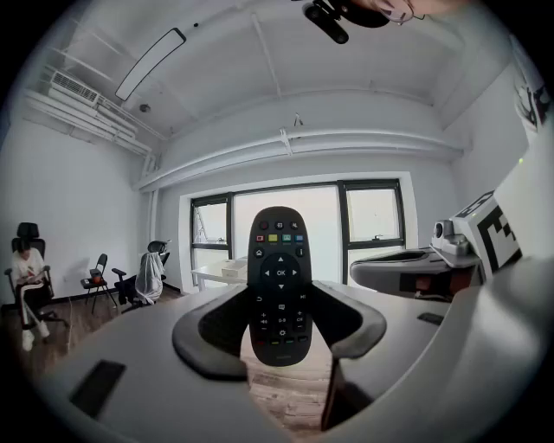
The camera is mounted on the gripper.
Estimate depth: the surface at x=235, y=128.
Approximately 67.2 in.
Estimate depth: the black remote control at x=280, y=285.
Approximately 3.8 in.
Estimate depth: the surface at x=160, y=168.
Approximately 81.9 in.
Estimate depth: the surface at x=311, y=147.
Approximately 49.2 in.
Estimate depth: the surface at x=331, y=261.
Approximately 66.7 in.
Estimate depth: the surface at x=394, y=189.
Approximately 58.5 in.
